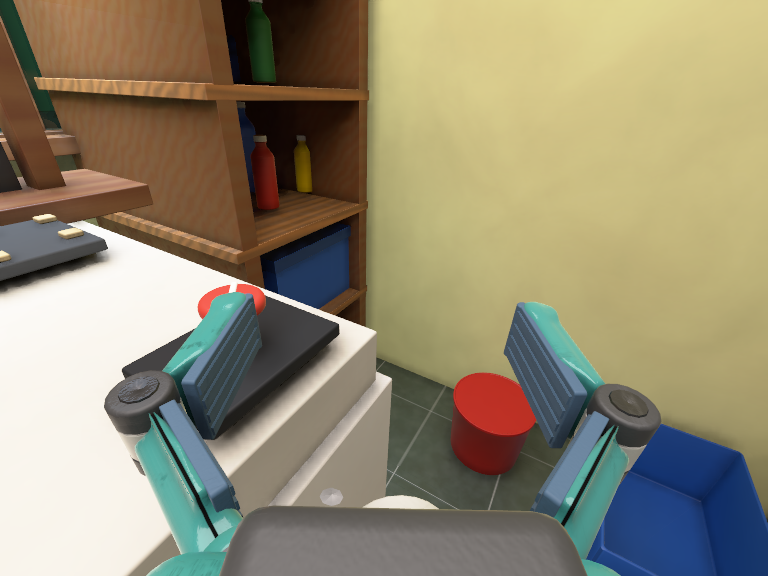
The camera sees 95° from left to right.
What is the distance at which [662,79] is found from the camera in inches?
31.06

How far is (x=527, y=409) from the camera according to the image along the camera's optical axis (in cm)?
112.0

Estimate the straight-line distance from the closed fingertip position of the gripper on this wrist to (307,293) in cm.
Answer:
112.4

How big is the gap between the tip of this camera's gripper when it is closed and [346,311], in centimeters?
141.0

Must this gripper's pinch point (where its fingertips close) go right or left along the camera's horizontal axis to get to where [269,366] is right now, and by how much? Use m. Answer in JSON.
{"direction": "left", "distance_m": 0.065}

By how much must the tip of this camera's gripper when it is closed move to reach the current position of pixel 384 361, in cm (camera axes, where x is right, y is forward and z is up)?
(0.2, 148.8, -32.6)

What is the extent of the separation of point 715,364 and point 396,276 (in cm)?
99.3

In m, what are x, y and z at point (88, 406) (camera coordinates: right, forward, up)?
(-0.163, 0.194, -0.065)

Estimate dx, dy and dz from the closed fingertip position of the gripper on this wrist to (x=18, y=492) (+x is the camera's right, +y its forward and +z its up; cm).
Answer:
(-15.9, 1.7, -7.5)

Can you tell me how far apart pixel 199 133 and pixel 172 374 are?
849mm

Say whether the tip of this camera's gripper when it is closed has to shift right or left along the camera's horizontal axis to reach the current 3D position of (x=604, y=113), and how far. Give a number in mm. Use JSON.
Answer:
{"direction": "right", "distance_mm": 542}

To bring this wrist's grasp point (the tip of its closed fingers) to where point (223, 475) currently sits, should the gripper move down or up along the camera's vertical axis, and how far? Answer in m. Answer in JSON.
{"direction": "down", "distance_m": 0.025}

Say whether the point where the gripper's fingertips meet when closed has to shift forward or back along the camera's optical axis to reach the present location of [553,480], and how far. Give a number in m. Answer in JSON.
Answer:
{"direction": "back", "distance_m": 0.064}

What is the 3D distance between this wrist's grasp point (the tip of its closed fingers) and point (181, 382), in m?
0.07

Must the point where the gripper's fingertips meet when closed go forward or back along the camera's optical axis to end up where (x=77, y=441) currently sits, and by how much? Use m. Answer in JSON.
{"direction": "forward", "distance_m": 0.039}

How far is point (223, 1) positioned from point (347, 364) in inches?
59.71

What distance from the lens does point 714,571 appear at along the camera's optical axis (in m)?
0.93

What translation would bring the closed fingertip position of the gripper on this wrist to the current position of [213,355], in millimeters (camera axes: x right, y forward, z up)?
(-49, -35, -6)

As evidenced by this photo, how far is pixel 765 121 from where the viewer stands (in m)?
0.74

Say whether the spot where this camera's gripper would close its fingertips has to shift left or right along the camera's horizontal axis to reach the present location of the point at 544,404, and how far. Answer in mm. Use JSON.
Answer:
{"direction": "right", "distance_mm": 49}
